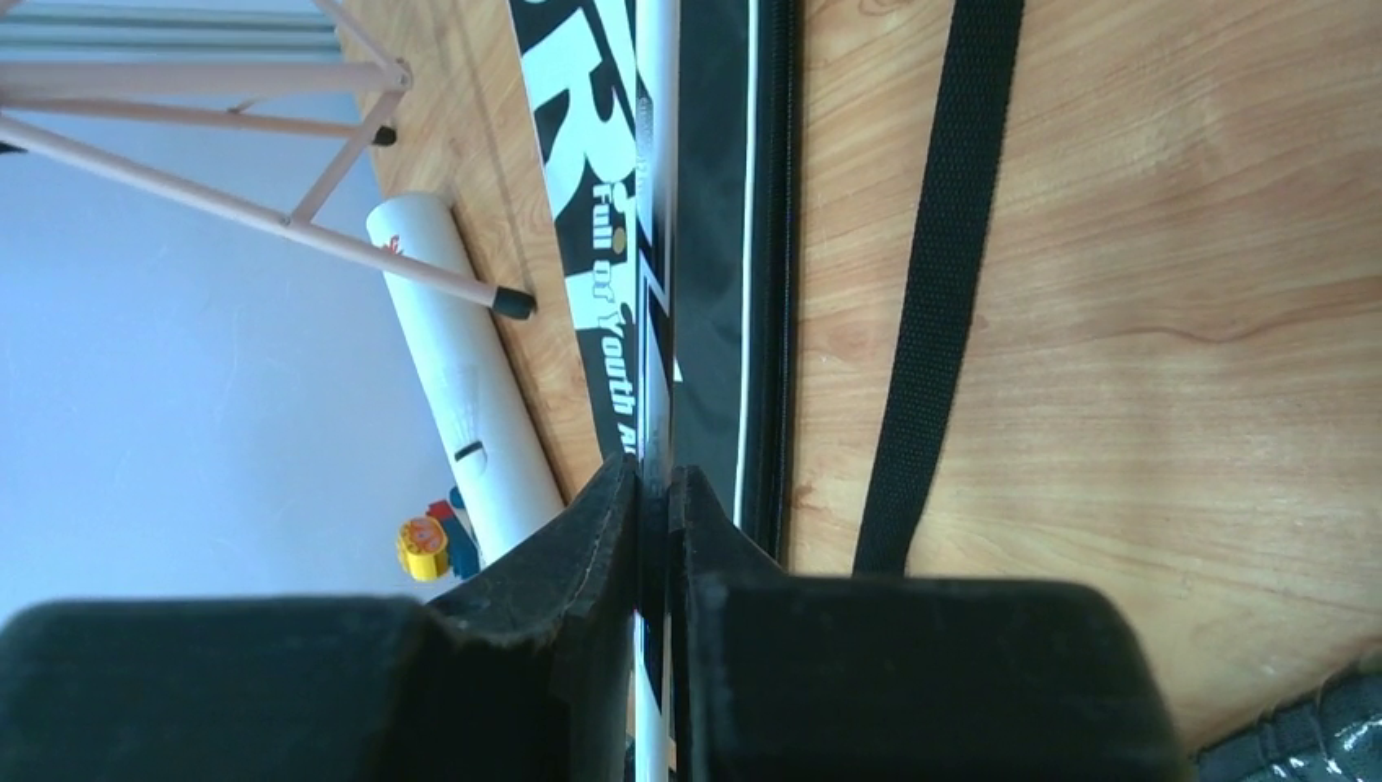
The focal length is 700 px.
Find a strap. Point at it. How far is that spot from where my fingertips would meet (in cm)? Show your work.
Where the fingertips would meet: pixel (656, 471), depth ~ 14.9 cm
Strap: pixel (905, 448), depth ~ 22.8 cm
Forward = object depth - fingertip depth = 22.8 - 14.9 = 7.9 cm
Right of the fingertips ~ 7.8 cm
Down from the fingertips ~ 0.2 cm
Straight-line distance = sqrt(forward**2 + right**2 + down**2) = sqrt(7.9**2 + 7.8**2 + 0.2**2) = 11.1 cm
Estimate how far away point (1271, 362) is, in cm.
14.3
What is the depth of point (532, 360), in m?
0.503
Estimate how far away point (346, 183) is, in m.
0.783
